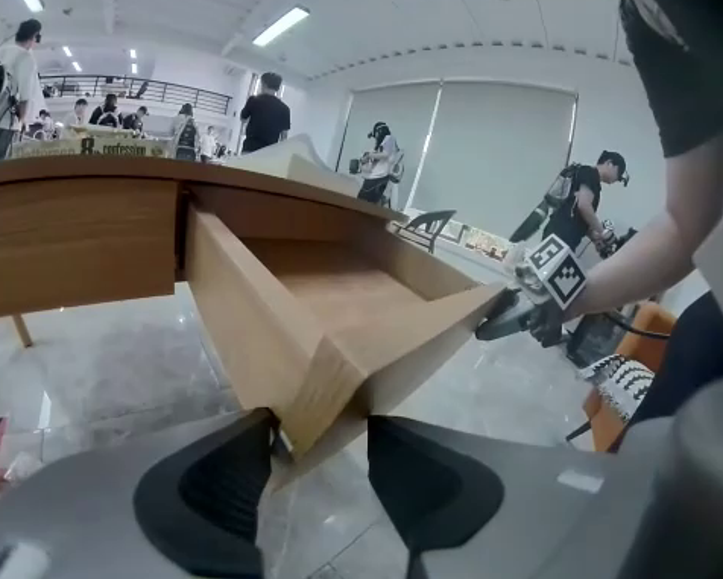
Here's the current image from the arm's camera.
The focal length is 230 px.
Does the gap between the lens and point (520, 409) exceed 30 centimetres? Answer yes or no.
Answer: Yes.
Along the viewing direction, how far away is point (527, 312)?
Answer: 31.8 centimetres.
How far into the scene is point (142, 327), counting from the camera?
Answer: 50.2 centimetres.
